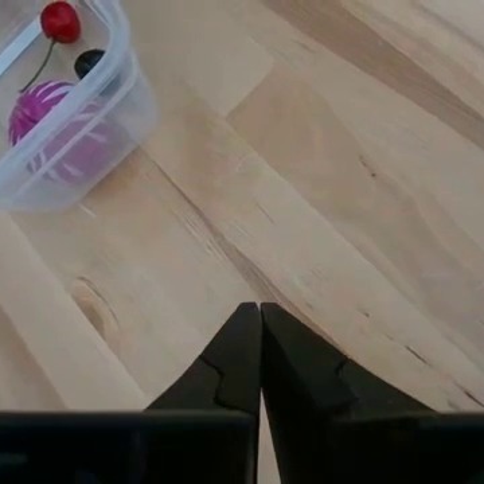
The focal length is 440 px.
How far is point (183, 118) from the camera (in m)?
0.26
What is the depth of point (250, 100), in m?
0.26
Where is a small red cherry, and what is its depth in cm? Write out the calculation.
Pixel: (59, 20)
Edges: (41, 22), (79, 22)
Span in pixels = 79 - 41 = 38 px
Physical span ~ 2.4 cm
Depth = focal length * physical span / span in pixels = 440 * 2.4 / 38 = 27.8 cm
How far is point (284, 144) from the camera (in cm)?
24.7
